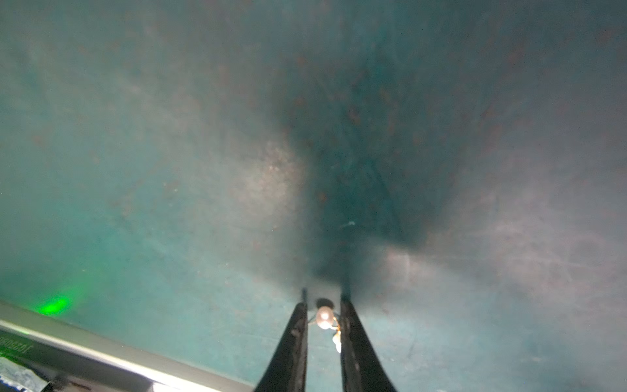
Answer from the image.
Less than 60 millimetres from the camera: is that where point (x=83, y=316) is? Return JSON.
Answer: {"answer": false}
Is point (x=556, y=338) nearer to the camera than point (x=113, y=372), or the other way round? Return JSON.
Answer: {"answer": "point (x=556, y=338)"}
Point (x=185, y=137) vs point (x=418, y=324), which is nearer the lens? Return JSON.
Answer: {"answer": "point (x=185, y=137)"}
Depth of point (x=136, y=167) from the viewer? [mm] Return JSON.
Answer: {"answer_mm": 77}
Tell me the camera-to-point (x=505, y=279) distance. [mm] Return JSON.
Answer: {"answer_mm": 79}
